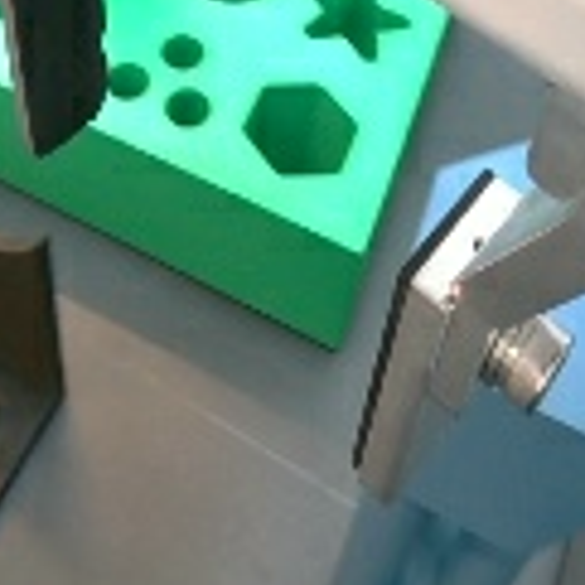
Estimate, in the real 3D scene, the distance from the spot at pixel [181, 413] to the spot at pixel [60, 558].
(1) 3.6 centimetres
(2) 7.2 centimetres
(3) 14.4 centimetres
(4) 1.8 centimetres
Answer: 2
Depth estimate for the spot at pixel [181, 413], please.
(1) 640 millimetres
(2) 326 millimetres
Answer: 2
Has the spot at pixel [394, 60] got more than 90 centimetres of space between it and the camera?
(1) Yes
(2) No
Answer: 2
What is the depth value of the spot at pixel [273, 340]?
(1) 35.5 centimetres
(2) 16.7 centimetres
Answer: 1
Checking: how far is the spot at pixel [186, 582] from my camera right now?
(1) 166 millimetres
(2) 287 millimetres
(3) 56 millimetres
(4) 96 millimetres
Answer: 2
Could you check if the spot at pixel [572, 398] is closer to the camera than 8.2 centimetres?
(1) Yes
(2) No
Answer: 2
